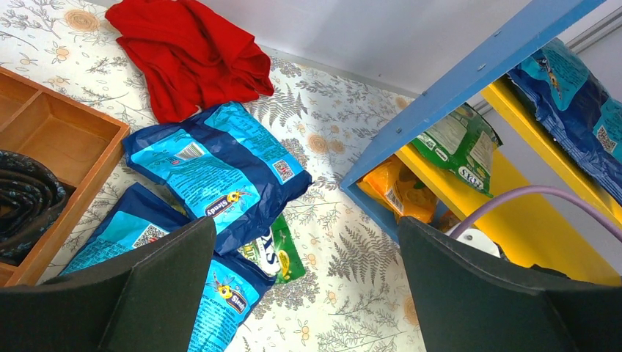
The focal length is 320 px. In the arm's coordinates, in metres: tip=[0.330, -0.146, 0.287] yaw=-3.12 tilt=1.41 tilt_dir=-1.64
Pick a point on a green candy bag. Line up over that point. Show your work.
Green candy bag: at (271, 252)
Where the gripper would land: (196, 299)
Gap right in the picture ≈ 0.078 m
Gap up in the picture ≈ 0.059 m
Picture right, in the arm's axes = (cos(yaw), sin(yaw)) = (cos(-3.12), sin(-3.12)) = (-1.000, -0.022)
Picture up, in the arm's axes = (-sin(yaw), cos(yaw)) = (0.022, -1.000)
Move = gap right × picture right + gap up × picture up = 0.078 × (-1.000, -0.022) + 0.059 × (0.022, -1.000) = (-0.077, -0.061) m
Goal = tip + move = (0.330, -0.146) + (-0.077, -0.061) = (0.253, -0.207) m
Length of the move = √((-0.077)² + (-0.061)²) = 0.098 m
Lined up already (within 0.02 m)? 0.098 ≥ 0.02, so no
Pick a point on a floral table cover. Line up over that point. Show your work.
Floral table cover: at (344, 309)
Where the gripper would land: (196, 299)
Gap right in the picture ≈ 0.202 m
Gap up in the picture ≈ 0.002 m
Picture right, in the arm's axes = (cos(yaw), sin(yaw)) = (cos(-3.12), sin(-3.12)) = (-1.000, -0.022)
Picture up, in the arm's axes = (-sin(yaw), cos(yaw)) = (0.022, -1.000)
Move = gap right × picture right + gap up × picture up = 0.202 × (-1.000, -0.022) + 0.002 × (0.022, -1.000) = (-0.202, -0.006) m
Goal = tip + move = (0.330, -0.146) + (-0.202, -0.006) = (0.128, -0.152) m
Length of the move = √((-0.202)² + (-0.006)²) = 0.202 m
Lined up already (within 0.02 m)? 0.202 ≥ 0.02, so no
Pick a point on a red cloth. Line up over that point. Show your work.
Red cloth: at (202, 61)
Where the gripper would land: (196, 299)
Gap right in the picture ≈ -0.055 m
Gap up in the picture ≈ 0.310 m
Picture right, in the arm's axes = (cos(yaw), sin(yaw)) = (cos(-3.12), sin(-3.12)) = (-1.000, -0.022)
Picture up, in the arm's axes = (-sin(yaw), cos(yaw)) = (0.022, -1.000)
Move = gap right × picture right + gap up × picture up = -0.055 × (-1.000, -0.022) + 0.310 × (0.022, -1.000) = (0.062, -0.309) m
Goal = tip + move = (0.330, -0.146) + (0.062, -0.309) = (0.392, -0.455) m
Length of the move = √(0.062² + (-0.309)²) = 0.315 m
Lined up already (within 0.02 m)? 0.315 ≥ 0.02, so no
